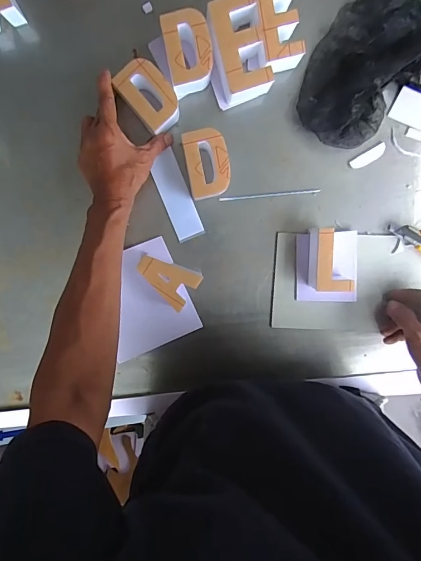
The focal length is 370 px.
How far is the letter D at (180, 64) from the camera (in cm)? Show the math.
Opposite edges: (181, 8), (196, 92)
Physical span ≈ 10.9 cm
Span in pixels = sqrt((196 - 181)^2 + (92 - 8)^2) = 85 px
Distance = focal length * physical span / span in pixels = 370 * 10.9 / 85 = 47.4 cm
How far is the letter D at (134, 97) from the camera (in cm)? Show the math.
Opposite edges: (125, 65), (174, 124)
Physical span ≈ 10.0 cm
Span in pixels = sqrt((174 - 125)^2 + (124 - 65)^2) = 77 px
Distance = focal length * physical span / span in pixels = 370 * 10.0 / 77 = 48.1 cm
